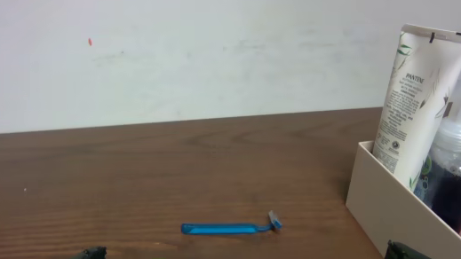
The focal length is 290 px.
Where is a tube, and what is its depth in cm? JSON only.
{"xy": [433, 50], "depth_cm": 23.5}
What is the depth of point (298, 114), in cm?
61.9
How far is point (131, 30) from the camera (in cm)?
50.9
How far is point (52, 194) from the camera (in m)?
0.41
